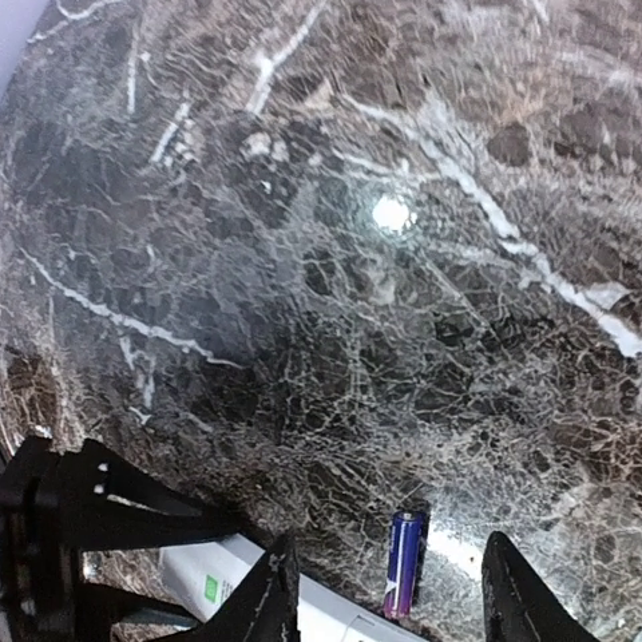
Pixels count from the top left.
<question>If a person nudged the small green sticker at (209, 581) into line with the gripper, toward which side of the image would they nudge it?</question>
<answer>right</answer>
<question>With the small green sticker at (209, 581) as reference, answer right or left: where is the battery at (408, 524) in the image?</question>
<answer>right</answer>
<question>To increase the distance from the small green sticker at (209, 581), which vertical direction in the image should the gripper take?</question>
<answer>up</answer>
